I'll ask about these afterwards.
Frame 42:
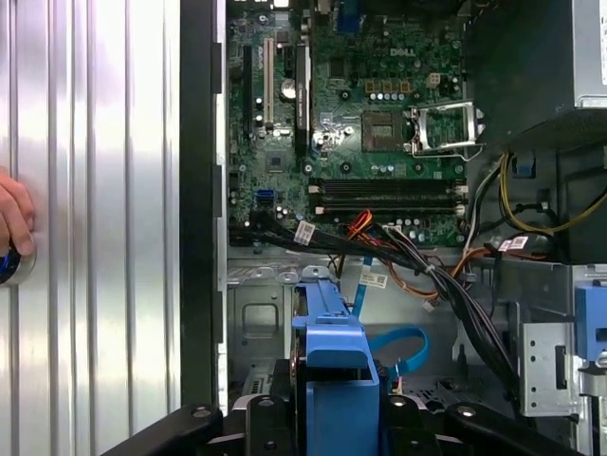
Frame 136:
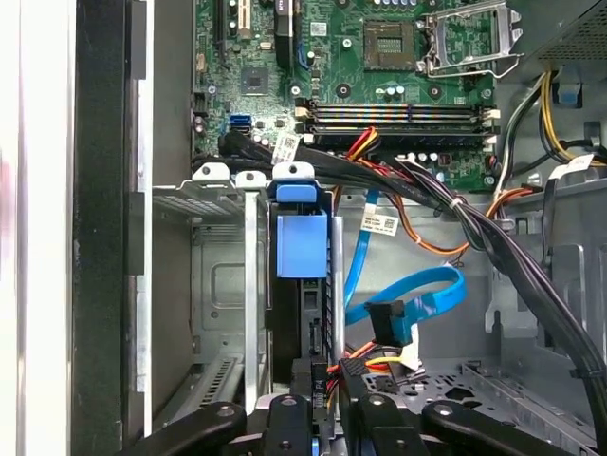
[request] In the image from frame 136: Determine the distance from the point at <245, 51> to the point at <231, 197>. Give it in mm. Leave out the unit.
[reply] 167
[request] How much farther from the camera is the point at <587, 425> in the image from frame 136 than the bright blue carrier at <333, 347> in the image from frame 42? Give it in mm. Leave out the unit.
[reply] 100
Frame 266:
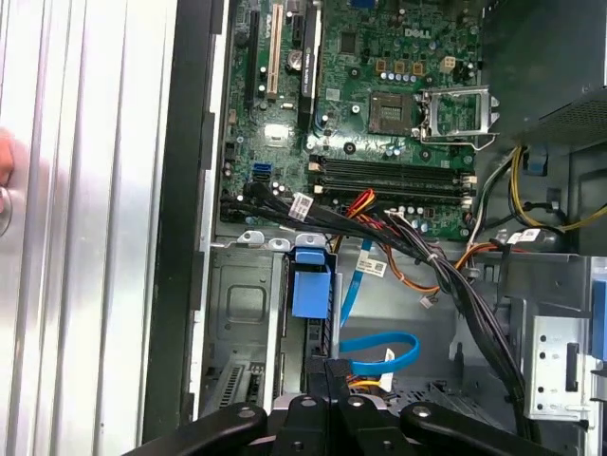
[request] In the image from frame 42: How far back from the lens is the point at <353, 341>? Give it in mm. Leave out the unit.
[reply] 117
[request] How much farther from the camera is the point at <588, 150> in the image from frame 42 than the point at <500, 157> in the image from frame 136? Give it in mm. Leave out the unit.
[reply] 54
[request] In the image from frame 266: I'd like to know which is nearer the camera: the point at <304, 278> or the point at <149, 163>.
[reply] point at <304, 278>
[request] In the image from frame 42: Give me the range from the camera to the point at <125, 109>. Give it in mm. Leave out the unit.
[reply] 396
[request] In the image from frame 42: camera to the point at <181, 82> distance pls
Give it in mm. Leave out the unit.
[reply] 222
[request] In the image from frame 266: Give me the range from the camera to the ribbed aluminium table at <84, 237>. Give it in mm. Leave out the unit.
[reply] 367
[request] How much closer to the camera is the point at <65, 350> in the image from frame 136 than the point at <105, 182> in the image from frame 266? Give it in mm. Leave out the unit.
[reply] 62
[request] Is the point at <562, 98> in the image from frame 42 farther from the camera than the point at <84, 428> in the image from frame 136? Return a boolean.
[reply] true
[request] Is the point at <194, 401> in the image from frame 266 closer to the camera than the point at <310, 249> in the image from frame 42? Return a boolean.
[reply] true
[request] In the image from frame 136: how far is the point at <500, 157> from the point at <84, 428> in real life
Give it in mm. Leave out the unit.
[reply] 331
